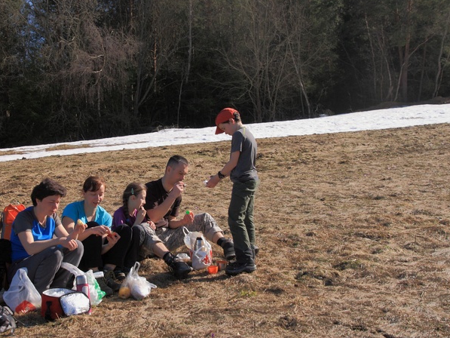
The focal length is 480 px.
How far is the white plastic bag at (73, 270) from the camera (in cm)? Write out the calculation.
Endpoints: (62, 262), (81, 275)
Physical span ≈ 18.4 cm
Apparent span = √((81 − 62)² + (275 − 262)²) = 23 px
Depth = focal length × physical span / apparent span = 480 × 18.4 / 23 = 384.0 cm
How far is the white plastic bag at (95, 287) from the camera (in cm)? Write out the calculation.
Endpoints: (90, 269), (97, 305)
Physical span ≈ 28.6 cm
Apparent span = √((97 − 90)² + (305 − 269)²) = 37 px
Depth = focal length × physical span / apparent span = 480 × 28.6 / 37 = 371.0 cm
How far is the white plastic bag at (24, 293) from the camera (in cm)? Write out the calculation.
Endpoints: (18, 269), (39, 308)
Physical span ≈ 34.0 cm
Apparent span = √((39 − 18)² + (308 − 269)²) = 44 px
Depth = focal length × physical span / apparent span = 480 × 34.0 / 44 = 370.9 cm
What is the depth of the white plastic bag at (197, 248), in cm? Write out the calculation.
Endpoints: (185, 227), (199, 270)
Physical span ≈ 42.0 cm
Apparent span = √((199 − 185)² + (270 − 227)²) = 45 px
Depth = focal length × physical span / apparent span = 480 × 42.0 / 45 = 448.0 cm
